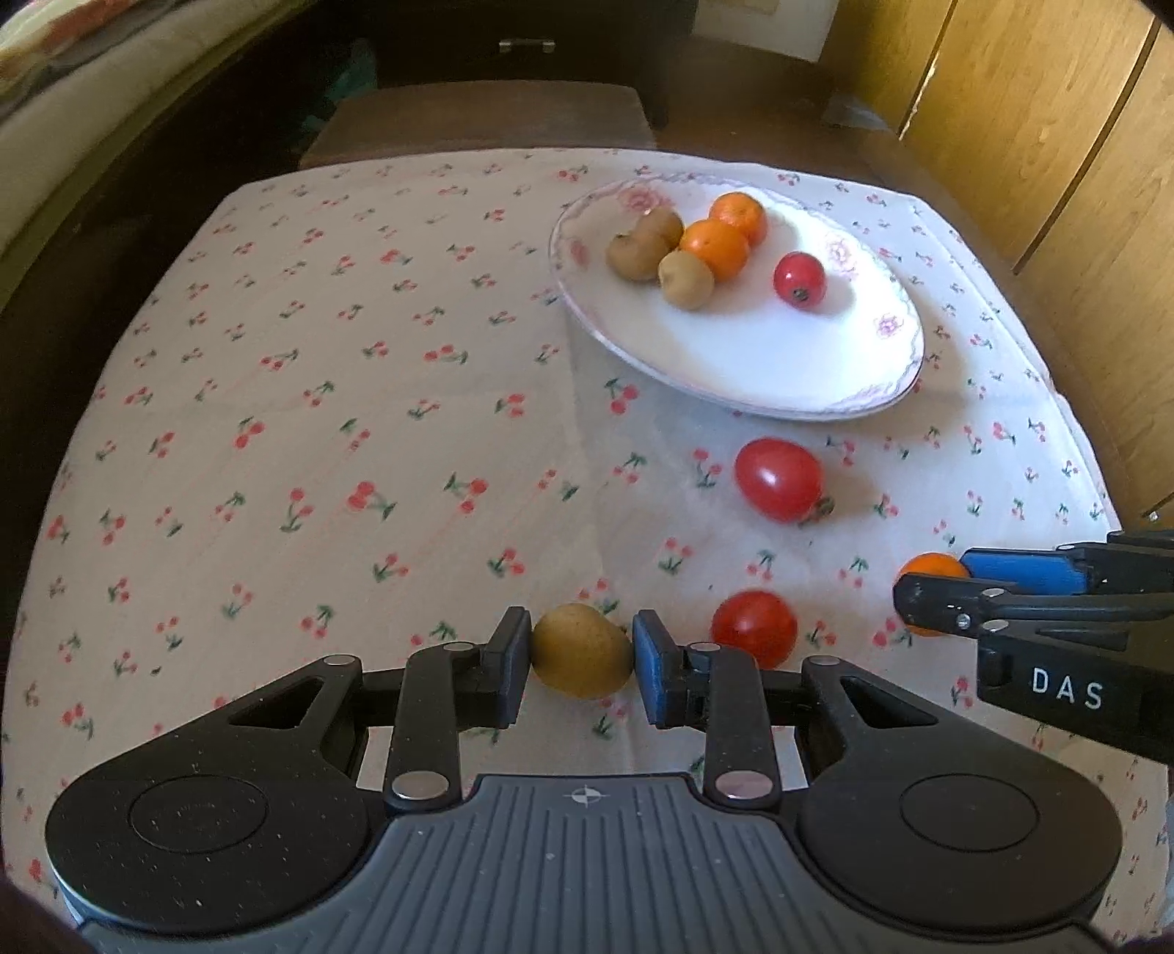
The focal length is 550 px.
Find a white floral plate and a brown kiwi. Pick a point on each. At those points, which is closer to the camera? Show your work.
White floral plate: pixel (771, 368), depth ≈ 24.0 cm
Brown kiwi: pixel (582, 650), depth ≈ 14.1 cm
Compare the depths: 14.1 < 24.0
Closer to the camera: brown kiwi
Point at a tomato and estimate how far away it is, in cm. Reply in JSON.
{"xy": [800, 279], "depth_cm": 24.5}
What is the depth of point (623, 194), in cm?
26.7
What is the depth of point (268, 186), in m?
0.31
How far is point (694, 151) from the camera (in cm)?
83.4
